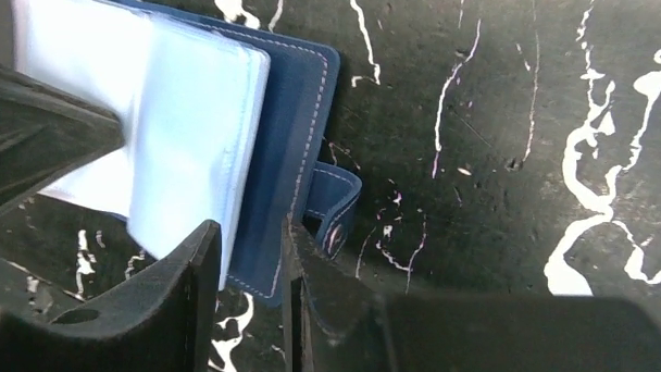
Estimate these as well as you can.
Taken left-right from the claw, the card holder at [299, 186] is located 1.9 cm right.
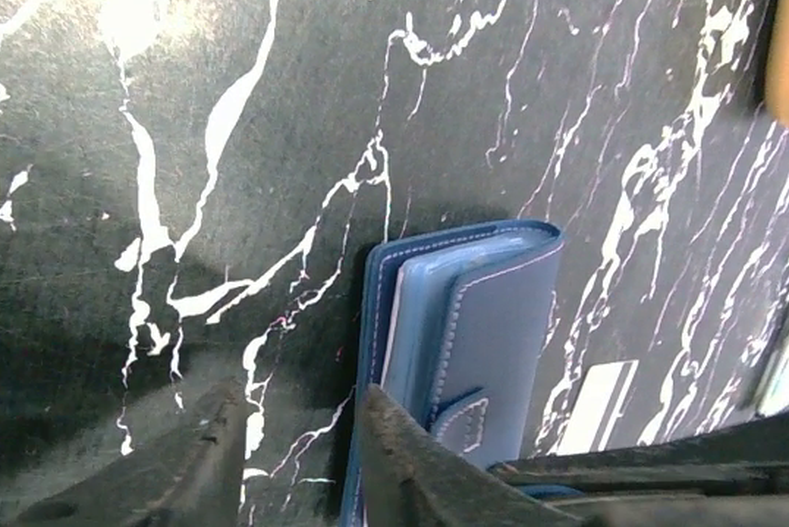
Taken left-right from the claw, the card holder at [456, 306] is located 4.5 cm right.
